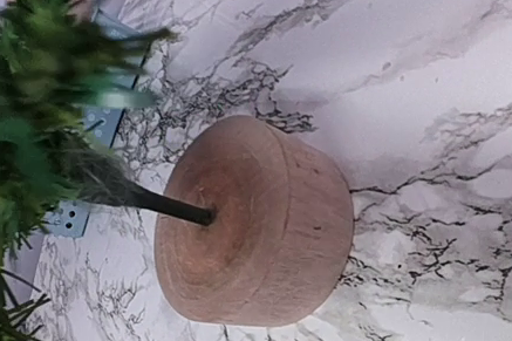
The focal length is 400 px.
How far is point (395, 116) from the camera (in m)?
0.20
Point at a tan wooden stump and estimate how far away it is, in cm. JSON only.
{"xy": [267, 263], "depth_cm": 16.5}
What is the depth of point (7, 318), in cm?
11.2
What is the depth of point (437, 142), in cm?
17.5
